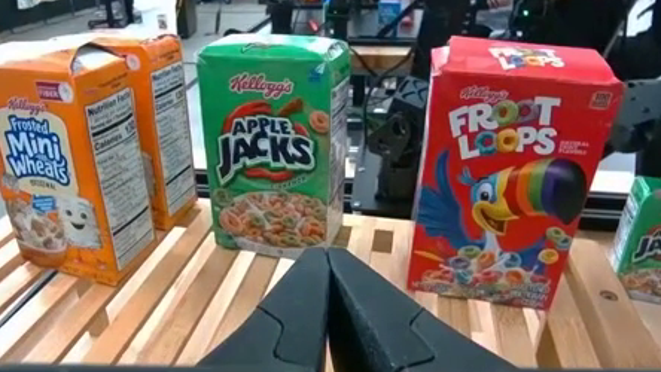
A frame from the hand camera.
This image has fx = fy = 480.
Out of the surface at <252, 350> and the surface at <246, 274>, which one is the farther away?
(a) the surface at <246, 274>
(b) the surface at <252, 350>

(a)

Out of the surface at <337, 215> and the surface at <569, 133>, which one is the farther away?
(a) the surface at <569, 133>
(b) the surface at <337, 215>

(b)

Out of the surface at <216, 45> and the surface at <216, 204>, which one is the farther away?
(a) the surface at <216, 45>
(b) the surface at <216, 204>

(b)

Please report the distance between the lens and the surface at <462, 280>.
(a) 1.181 m
(b) 0.253 m
(c) 0.547 m
(d) 0.117 m

(b)

